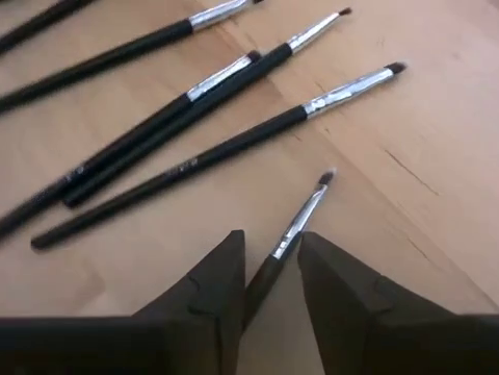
<question>sideways + vertical offset from gripper axis to the silver ferrule seen at <347, 92>
(A) right: 3 cm; up: 5 cm
(B) left: 3 cm; up: 5 cm
(C) left: 3 cm; down: 5 cm
(D) right: 3 cm; down: 5 cm</question>
<answer>(A) right: 3 cm; up: 5 cm</answer>
<question>Which side of the fingers is the dark pencil-like stick seen at <216, 155> on, and how far over?
(A) right: 2 cm
(B) left: 2 cm</question>
<answer>(B) left: 2 cm</answer>
<question>I'd like the distance from the camera to the silver ferrule seen at <347, 92>.
(A) 13 cm
(B) 23 cm
(C) 7 cm
(D) 4 cm</question>
<answer>(A) 13 cm</answer>
<question>How far in front of the end effector tip, along its axis, is the dark pencil-like stick seen at <216, 155>?
(A) 2 cm
(B) 4 cm</question>
<answer>(A) 2 cm</answer>
